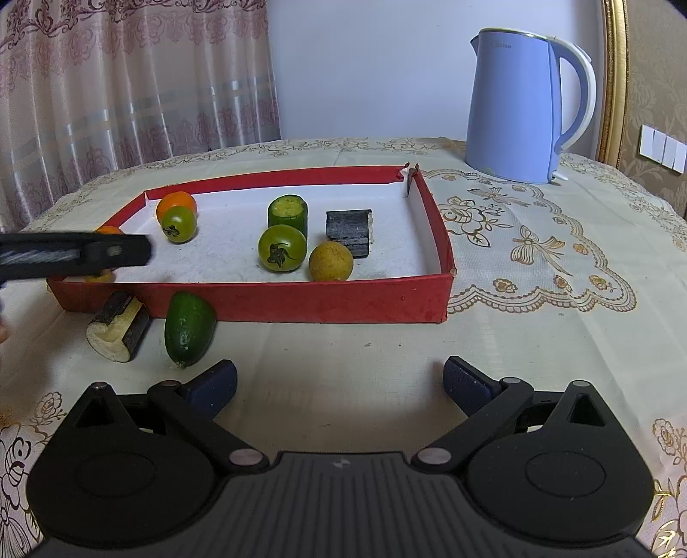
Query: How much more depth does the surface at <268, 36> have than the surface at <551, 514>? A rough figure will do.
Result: 0.97 m
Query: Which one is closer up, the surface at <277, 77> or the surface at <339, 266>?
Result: the surface at <339, 266>
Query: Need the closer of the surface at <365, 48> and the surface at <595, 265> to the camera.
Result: the surface at <595, 265>
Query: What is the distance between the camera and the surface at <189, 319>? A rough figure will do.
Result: 0.16 m
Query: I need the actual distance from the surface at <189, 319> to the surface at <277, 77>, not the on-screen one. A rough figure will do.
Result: 1.31 m
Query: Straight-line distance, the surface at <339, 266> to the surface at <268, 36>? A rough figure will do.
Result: 1.32 m
